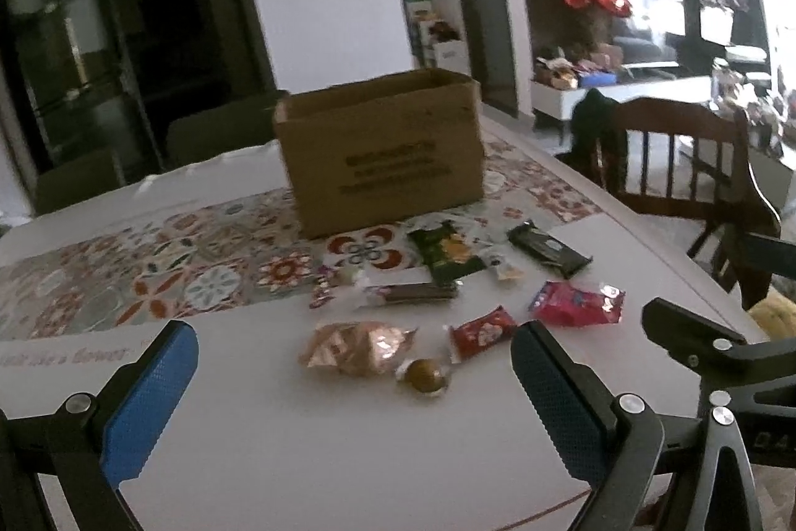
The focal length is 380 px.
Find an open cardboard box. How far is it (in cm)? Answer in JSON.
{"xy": [382, 156], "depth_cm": 41.7}
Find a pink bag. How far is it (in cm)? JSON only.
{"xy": [574, 304], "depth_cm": 25.8}
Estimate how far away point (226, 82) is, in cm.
166.0
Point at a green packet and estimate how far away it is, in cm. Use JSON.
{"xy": [444, 254], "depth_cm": 37.0}
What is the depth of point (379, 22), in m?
1.472
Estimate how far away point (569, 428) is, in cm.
6.7
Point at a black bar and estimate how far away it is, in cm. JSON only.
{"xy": [547, 248], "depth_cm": 34.1}
